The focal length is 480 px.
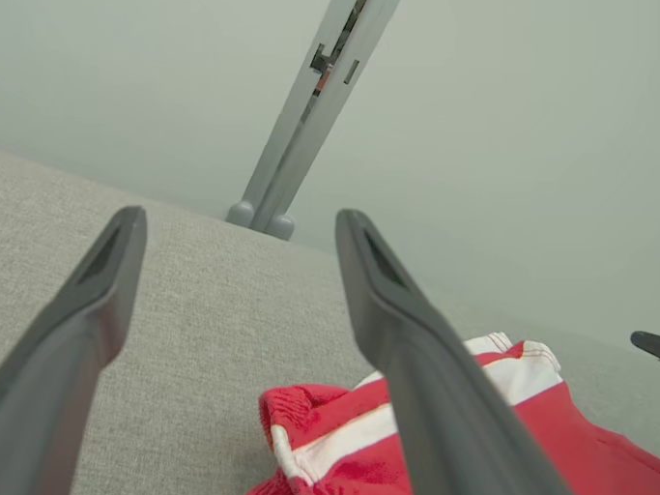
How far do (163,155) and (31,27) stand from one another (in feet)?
0.796

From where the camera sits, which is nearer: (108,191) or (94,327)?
(94,327)

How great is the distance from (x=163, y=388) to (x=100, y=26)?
1.651 ft

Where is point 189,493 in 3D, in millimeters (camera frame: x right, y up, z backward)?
(-59, -105, -201)

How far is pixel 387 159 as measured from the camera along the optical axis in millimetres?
735

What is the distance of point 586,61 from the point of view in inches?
28.11

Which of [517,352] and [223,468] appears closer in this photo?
[223,468]

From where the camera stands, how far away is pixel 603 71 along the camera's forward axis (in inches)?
28.65

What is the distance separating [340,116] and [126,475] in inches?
22.47

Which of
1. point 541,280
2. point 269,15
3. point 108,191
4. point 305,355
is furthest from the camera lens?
point 541,280

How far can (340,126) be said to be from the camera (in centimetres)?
68.6

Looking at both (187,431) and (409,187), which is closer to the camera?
(187,431)

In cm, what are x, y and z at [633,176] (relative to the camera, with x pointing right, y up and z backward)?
(47.7, 11.7, -85.3)

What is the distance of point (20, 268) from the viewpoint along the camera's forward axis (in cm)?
24.2

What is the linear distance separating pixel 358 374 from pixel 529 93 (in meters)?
0.568

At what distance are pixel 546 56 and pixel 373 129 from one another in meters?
0.248

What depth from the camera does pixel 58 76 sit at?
1.804 feet

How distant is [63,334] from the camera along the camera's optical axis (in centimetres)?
6.6

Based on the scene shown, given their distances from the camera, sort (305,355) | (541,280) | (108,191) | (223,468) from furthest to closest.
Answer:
(541,280) > (108,191) > (305,355) > (223,468)

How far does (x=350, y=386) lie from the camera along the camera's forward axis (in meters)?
0.304

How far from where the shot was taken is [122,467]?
193 millimetres

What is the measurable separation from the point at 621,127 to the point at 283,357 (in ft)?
2.370

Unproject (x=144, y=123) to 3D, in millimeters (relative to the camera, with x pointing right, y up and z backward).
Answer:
(-256, 174, -616)
